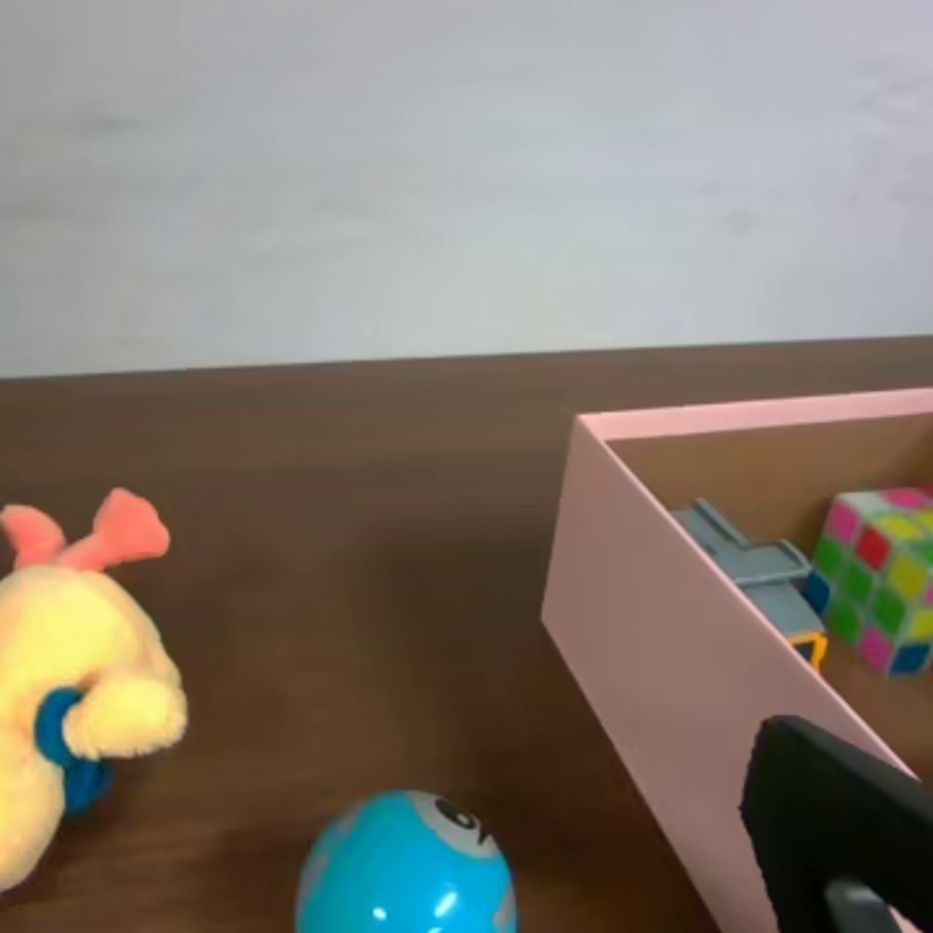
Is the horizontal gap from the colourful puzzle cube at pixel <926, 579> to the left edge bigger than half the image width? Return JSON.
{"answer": "yes"}

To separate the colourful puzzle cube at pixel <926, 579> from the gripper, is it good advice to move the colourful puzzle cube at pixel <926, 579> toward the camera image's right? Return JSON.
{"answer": "yes"}

